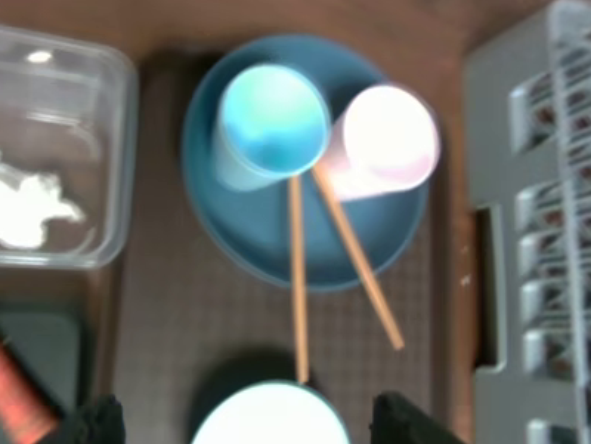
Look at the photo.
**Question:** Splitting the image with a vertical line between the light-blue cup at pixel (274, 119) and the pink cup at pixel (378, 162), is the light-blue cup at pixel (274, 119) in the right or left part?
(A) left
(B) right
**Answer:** A

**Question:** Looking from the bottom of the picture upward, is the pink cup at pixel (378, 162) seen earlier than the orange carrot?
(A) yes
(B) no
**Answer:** B

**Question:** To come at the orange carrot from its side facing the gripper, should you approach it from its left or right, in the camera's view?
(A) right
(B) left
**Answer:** A

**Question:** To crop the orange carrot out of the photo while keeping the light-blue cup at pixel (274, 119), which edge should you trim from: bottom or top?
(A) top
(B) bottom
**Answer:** B

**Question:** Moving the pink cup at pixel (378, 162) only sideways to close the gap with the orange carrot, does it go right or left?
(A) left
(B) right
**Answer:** A

